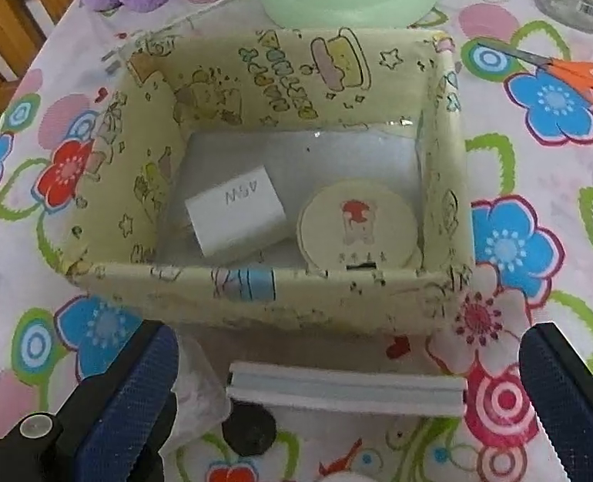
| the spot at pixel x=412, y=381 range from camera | 0.222 metres |
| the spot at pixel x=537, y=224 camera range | 0.286 metres |
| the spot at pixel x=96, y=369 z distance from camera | 0.295 metres |
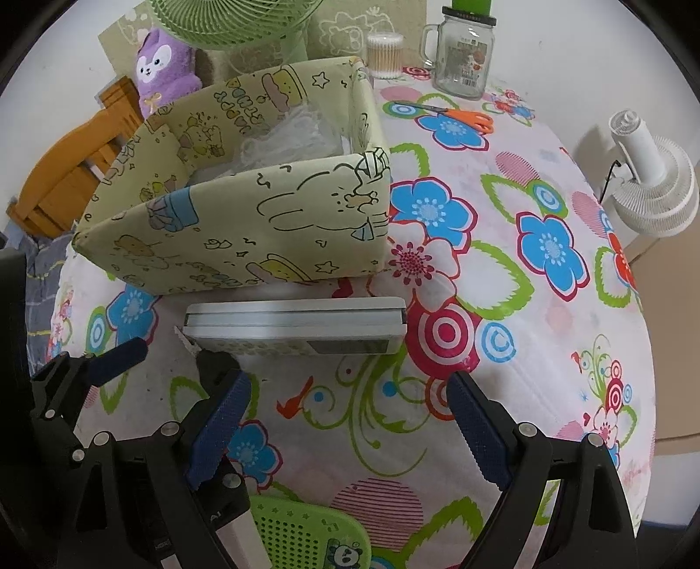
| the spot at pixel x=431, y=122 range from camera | 0.249 metres |
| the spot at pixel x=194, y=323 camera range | 0.133 metres |
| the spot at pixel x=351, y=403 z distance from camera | 0.149 metres |
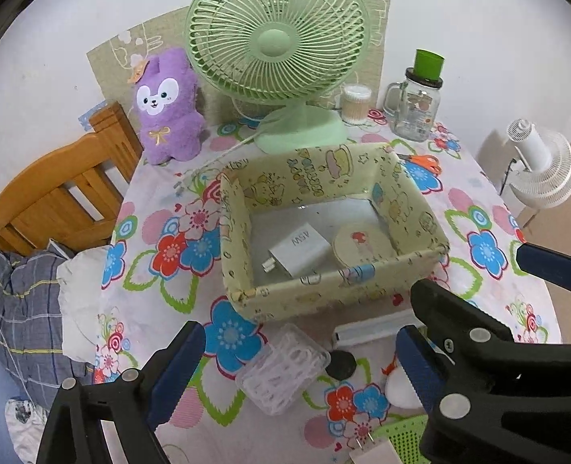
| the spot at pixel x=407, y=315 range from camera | 0.206 metres |
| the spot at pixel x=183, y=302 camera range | 0.278 metres |
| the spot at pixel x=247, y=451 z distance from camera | 0.176 metres |
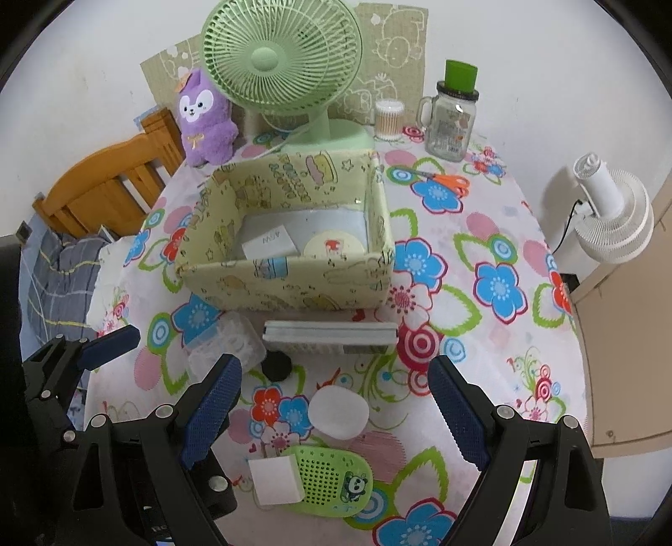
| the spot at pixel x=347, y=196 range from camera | 0.313 metres |
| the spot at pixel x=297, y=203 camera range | 0.322 metres |
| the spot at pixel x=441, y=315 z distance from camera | 0.263 metres |
